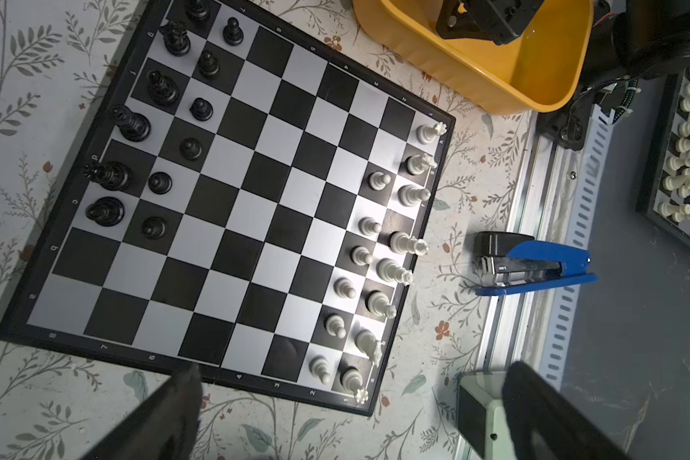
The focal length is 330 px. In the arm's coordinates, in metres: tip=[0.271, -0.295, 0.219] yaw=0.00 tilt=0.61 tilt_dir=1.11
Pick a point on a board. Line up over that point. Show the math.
Board: at (239, 184)
Going straight down, the gripper lands at: (280, 277)
Error right in the picture ≈ -0.034 m
Error up in the picture ≈ 0.072 m
Picture right, in the arm's axes = (cos(yaw), sin(yaw)) = (cos(0.00), sin(0.00)) = (1.000, 0.000)
Picture up, in the arm's axes = (-sin(yaw), cos(yaw)) = (0.000, 1.000)
Move = error right × picture right + error up × picture up = -0.034 × (1.000, 0.000) + 0.072 × (0.000, 1.000) = (-0.034, 0.072) m
Target = tip + move = (0.271, -0.295) + (-0.034, 0.072) = (0.237, -0.223) m
Distance to move = √((-0.034)² + 0.072²) = 0.080 m
Lined up already (within 0.02 m)? 0.080 ≥ 0.02, so no
